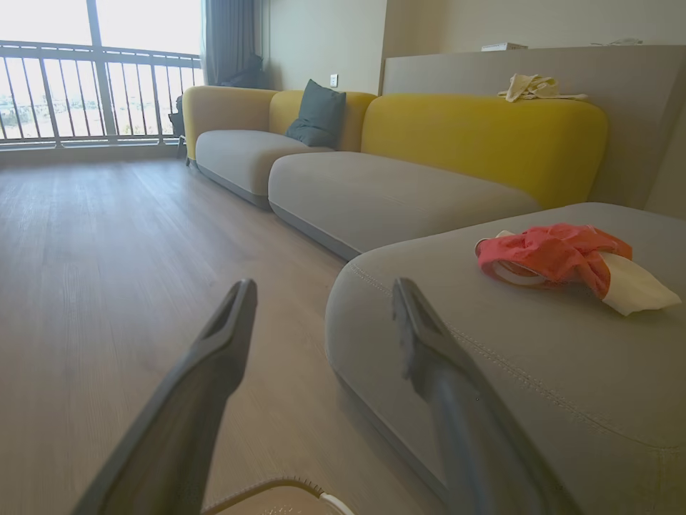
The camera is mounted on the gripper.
What's the z-distance of the spot at pixel (311,163) from the camera, in feet?
Answer: About 4.8 ft.
The spot at pixel (512,304) and the spot at pixel (225,480): distance, in feet?
Answer: About 1.8 ft.
Taking depth into account, what's the distance between the spot at pixel (334,217) and the spot at pixel (311,163), in feet?
Answer: About 1.0 ft.
Please tell me the depth of the spot at pixel (168,58) as seen from the camera. (in feet)
Answer: About 9.7 ft.
From where the camera stands, is the spot at pixel (225,480) or the spot at pixel (26,31) closer?
Answer: The spot at pixel (225,480).
Guess how far the spot at pixel (143,36) is from the lens. (in feet)
Answer: About 9.2 ft.
please estimate depth for the spot at pixel (512,304)
(in feet)
Answer: About 1.6 ft.
Distance from camera to the spot at pixel (334,217): does it exceed 3 ft?
Answer: Yes.
